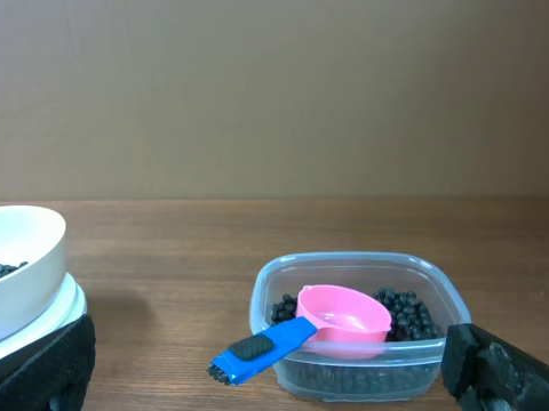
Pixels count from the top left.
Q: For the next grasp on the bowl near (10, 234), shift left or shift right?
A: left
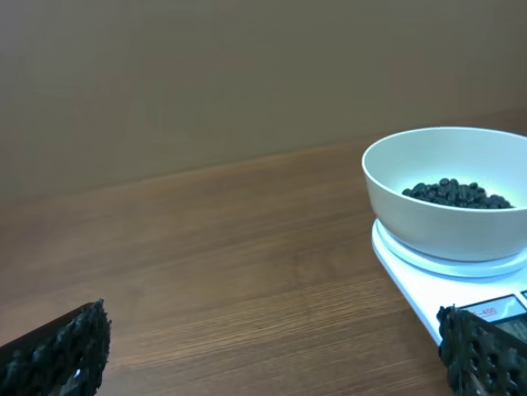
Q: For the next grasp on the bowl near (515, 165), shift left or shift right?
A: right
